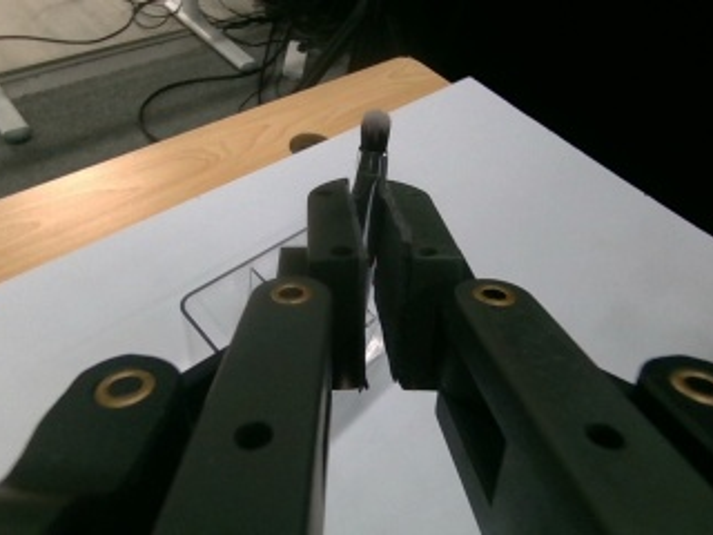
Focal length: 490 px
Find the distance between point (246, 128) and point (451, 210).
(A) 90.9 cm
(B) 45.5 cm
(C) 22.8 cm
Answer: C
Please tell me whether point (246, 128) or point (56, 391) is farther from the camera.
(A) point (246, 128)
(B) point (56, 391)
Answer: A
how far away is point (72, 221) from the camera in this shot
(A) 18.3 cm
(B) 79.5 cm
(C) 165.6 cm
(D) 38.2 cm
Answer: D
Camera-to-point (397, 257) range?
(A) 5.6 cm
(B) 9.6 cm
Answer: B
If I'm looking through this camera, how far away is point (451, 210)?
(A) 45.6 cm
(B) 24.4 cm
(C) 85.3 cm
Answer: A
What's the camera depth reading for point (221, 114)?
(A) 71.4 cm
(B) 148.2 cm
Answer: B
